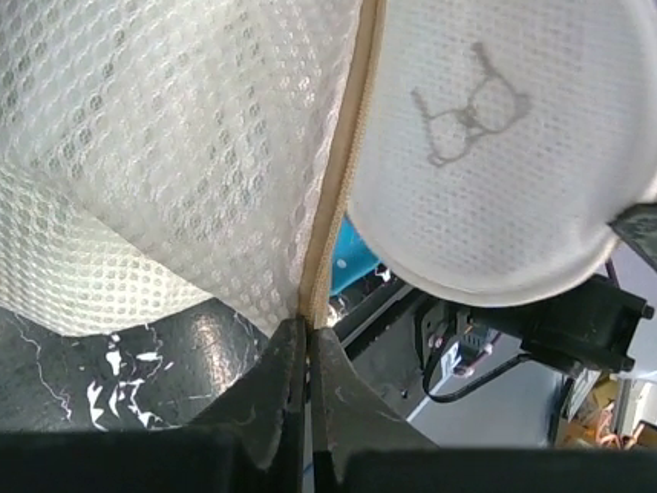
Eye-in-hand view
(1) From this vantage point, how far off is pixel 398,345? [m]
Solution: 0.514
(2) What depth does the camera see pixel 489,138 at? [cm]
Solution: 25.0
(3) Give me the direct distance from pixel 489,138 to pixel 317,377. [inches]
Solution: 6.9
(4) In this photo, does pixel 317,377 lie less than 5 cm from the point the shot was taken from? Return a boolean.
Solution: False
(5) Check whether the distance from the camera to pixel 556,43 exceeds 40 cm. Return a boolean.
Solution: False
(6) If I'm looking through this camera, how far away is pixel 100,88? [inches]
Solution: 5.8
